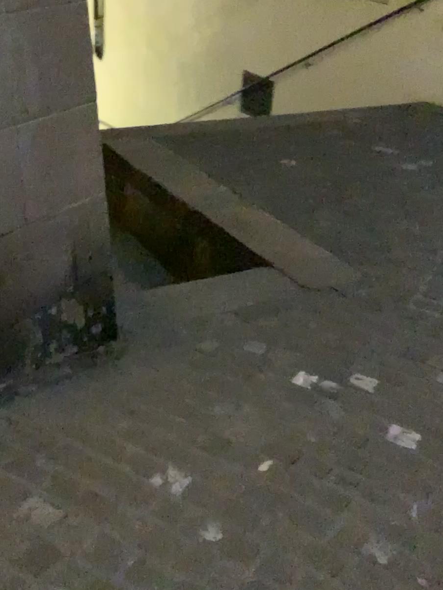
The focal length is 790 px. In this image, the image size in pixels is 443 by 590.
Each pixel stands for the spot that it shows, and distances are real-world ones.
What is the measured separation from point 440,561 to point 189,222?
2.93m

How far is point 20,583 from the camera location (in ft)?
5.47

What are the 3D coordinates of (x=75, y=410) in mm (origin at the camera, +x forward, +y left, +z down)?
(2349, 435, 344)

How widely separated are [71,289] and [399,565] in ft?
4.37

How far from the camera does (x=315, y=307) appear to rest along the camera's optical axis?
3204mm

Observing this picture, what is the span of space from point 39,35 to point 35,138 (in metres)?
0.29

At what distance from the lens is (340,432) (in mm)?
2412

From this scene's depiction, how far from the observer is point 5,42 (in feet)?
6.77

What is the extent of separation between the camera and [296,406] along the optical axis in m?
2.52

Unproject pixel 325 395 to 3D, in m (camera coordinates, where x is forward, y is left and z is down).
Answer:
(2.60, -0.34, 0.33)

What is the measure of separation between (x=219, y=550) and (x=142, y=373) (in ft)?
2.90

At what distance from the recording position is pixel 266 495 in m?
2.09

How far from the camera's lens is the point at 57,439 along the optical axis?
2.18m

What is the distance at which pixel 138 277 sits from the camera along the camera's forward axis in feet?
14.2

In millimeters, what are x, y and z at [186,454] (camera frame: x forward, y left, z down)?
(2214, 99, 447)

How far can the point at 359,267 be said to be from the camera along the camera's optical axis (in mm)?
3556
